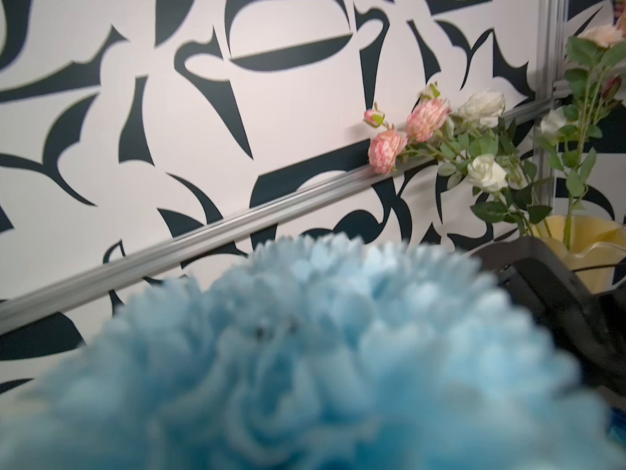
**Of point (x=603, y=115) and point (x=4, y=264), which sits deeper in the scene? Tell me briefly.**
In this photo, of point (x=603, y=115) and point (x=4, y=264), the more distant one is point (x=603, y=115).

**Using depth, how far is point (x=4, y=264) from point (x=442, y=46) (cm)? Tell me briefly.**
Straight-line distance, point (x=4, y=264) to point (x=442, y=46): 78.9 centimeters.

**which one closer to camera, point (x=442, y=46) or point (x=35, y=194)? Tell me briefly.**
Out of point (x=442, y=46) and point (x=35, y=194), closest to the camera is point (x=35, y=194).

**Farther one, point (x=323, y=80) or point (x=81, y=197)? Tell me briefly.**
For point (x=323, y=80) versus point (x=81, y=197), the deeper object is point (x=323, y=80).

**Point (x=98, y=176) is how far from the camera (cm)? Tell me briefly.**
Looking through the camera, point (x=98, y=176) is about 34.3 centimeters away.

